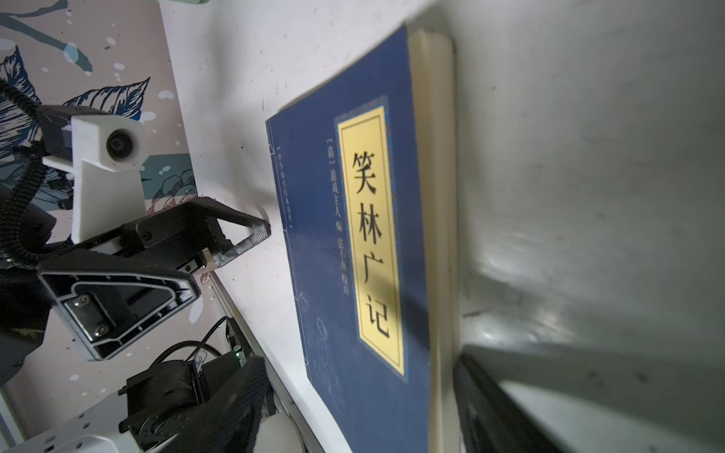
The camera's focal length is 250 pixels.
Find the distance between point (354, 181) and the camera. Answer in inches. About 4.1 inches
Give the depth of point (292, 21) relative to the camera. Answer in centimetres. About 13.2 centimetres
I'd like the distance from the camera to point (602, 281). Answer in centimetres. About 6.0 centimetres
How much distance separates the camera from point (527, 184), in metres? About 0.067 metres
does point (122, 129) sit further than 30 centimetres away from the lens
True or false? False
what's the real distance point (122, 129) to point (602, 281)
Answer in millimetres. About 259 millimetres
